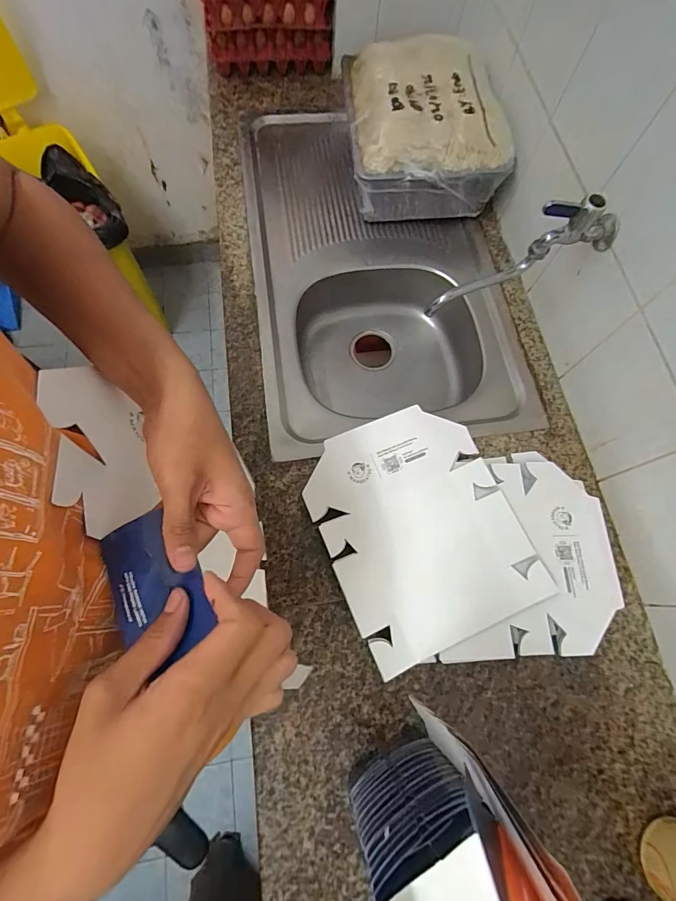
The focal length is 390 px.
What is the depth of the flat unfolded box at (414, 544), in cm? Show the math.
Endpoints: (365, 425), (472, 638)
Actual size ≈ 36.4 cm
Size in the image = sqrt((472 - 365)^2 + (638 - 425)^2) = 238 px
Distance from the camera = focal length * actual size / size in the image = 390 * 36.4 / 238 = 59.6 cm
